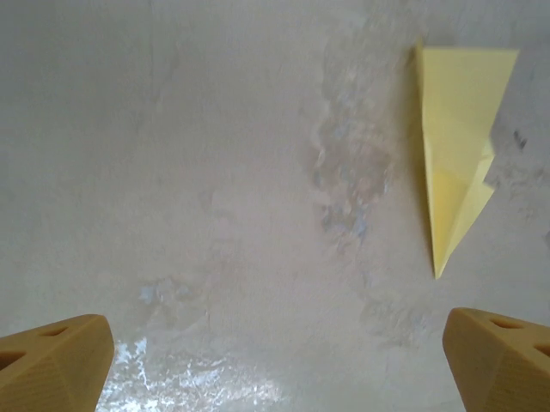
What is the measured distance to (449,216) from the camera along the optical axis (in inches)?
11.46

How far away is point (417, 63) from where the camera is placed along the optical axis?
29.2 cm

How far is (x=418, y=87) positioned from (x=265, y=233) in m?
0.192

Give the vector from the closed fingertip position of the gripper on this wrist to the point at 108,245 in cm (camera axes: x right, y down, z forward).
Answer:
(-8.4, -1.3, 7.6)

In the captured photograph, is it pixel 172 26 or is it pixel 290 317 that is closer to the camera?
pixel 172 26

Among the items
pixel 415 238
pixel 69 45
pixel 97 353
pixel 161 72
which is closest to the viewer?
pixel 97 353

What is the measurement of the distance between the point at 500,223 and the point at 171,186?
0.362 metres

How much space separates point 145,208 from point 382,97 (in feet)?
0.680

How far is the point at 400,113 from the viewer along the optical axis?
286mm

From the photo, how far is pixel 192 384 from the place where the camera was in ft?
0.623

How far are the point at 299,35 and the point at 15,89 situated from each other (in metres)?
0.173

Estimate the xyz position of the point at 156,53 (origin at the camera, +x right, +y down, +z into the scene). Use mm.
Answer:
(-63, -83, 184)

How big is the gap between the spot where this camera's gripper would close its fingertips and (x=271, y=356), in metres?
0.139

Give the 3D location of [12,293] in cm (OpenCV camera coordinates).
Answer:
(-11.7, 4.0, 14.9)

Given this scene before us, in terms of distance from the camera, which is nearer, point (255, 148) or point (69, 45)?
point (69, 45)

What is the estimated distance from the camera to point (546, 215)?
428mm

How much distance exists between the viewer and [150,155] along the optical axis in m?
0.181

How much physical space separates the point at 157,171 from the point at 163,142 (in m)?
0.016

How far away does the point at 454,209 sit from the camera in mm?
291

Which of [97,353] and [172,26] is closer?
[97,353]

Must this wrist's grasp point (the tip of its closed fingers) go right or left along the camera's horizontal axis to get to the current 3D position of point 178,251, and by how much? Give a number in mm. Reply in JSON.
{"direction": "left", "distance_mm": 53}

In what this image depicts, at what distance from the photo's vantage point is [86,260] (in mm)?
165

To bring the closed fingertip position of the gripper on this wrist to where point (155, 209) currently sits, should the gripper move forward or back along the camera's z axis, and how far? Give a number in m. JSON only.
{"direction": "forward", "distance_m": 0.088}

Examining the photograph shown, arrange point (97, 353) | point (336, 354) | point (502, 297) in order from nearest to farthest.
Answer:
point (97, 353) < point (336, 354) < point (502, 297)

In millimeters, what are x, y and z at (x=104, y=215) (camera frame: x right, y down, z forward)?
(-85, 6, 169)

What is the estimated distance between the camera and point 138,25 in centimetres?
18.0

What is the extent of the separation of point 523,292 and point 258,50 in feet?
1.341
